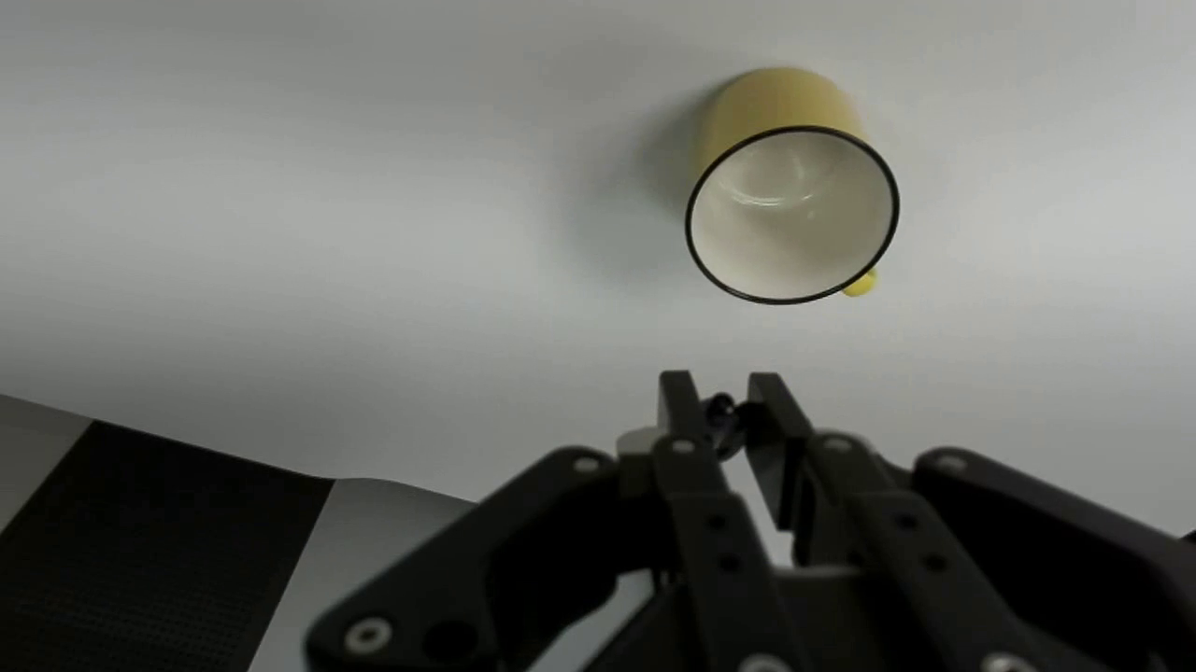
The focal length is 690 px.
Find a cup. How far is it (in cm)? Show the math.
Pixel: (790, 213)
Edges: (778, 303), (814, 74)
Size in pixels = √((814 − 778)² + (303 − 74)²) = 232 px
Physical size ≈ 11.6 cm
Depth = focal length × physical size / size in pixels = 690 × 11.6 / 232 = 34.5 cm
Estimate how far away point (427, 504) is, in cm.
100.6
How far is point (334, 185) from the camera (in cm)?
43.3
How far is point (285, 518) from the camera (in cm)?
95.4
